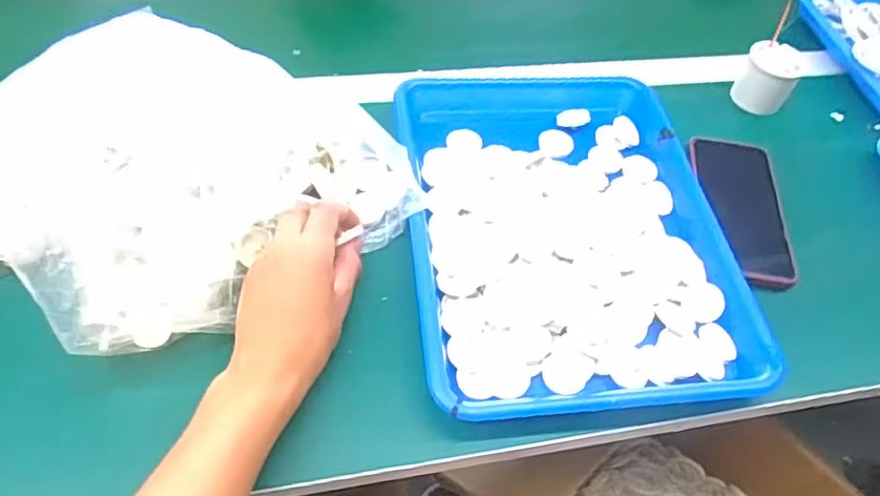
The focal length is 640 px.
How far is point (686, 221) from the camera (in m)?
0.52
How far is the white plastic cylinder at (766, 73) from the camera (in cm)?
65.7
